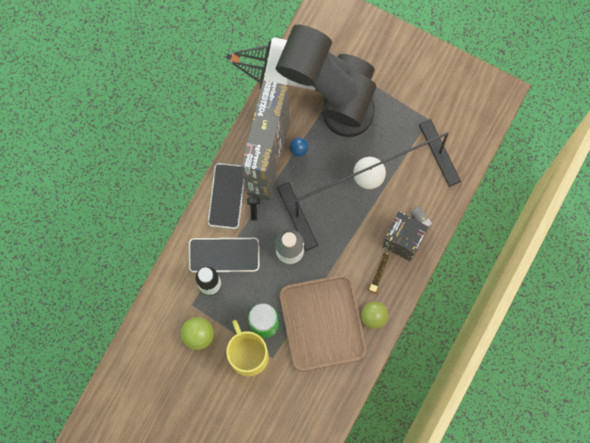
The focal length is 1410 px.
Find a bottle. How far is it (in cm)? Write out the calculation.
Position in the image: (289, 246)
Endpoints: (276, 246), (303, 246)
Span in the image = 303 − 276 = 27 px
Physical span ≈ 5.9 cm
Distance = focal length × physical span ÷ span in the image = 1410 × 5.9 ÷ 27 = 308.1 cm
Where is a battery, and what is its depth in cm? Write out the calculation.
Position in the image: (420, 216)
Endpoints: (414, 209), (428, 228)
Span in the image = √((428 − 414)² + (228 − 209)²) = 24 px
Physical span ≈ 5.3 cm
Distance = focal length × physical span ÷ span in the image = 1410 × 5.3 ÷ 24 = 311.4 cm
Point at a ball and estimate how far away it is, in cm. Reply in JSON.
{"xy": [299, 147], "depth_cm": 316.6}
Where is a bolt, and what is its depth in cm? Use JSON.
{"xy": [378, 275], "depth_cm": 313.2}
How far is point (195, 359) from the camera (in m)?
3.120
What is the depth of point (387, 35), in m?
3.258
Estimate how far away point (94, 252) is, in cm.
398.4
